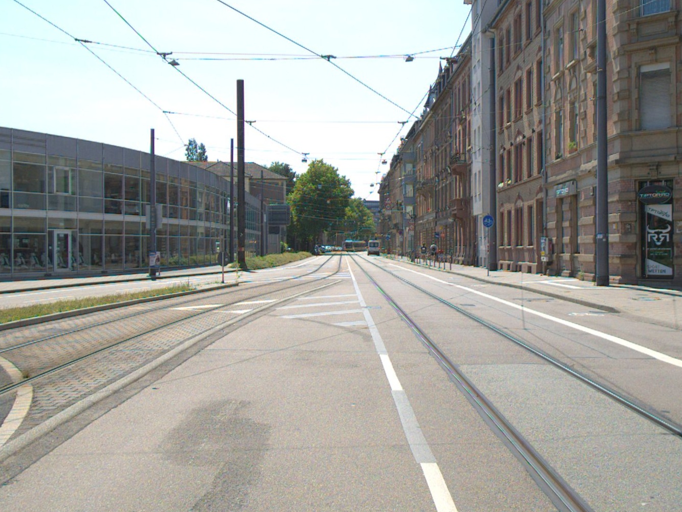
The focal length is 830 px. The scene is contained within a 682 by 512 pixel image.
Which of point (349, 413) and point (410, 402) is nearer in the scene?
point (349, 413)

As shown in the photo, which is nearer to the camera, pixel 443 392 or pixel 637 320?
pixel 443 392

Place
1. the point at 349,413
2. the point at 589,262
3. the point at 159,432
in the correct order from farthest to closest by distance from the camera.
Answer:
1. the point at 589,262
2. the point at 349,413
3. the point at 159,432

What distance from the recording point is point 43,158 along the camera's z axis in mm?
44876

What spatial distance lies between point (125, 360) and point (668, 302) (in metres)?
14.9

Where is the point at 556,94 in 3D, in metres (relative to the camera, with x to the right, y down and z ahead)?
(9.55, -6.82, 36.21)

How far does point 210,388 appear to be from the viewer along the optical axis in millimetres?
9100

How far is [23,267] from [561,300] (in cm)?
3051

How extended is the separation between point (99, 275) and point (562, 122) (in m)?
26.7

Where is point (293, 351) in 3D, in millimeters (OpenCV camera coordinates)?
(-683, 1317, 12011)

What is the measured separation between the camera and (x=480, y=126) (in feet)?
172

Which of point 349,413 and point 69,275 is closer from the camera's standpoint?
point 349,413

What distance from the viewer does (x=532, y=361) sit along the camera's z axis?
10.9 meters

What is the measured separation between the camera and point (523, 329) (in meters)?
15.2

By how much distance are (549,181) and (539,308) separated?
17.5 meters

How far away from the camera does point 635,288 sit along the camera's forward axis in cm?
2526

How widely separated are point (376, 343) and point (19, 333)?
21.3 feet

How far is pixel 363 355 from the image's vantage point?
455 inches

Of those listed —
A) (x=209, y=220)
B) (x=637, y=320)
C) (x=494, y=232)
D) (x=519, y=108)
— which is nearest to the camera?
(x=637, y=320)

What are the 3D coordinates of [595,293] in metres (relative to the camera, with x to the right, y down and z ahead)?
(7.61, 1.06, 24.40)

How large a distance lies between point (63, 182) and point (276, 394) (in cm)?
4292

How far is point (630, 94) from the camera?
27295 mm

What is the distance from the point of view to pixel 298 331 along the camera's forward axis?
14635mm
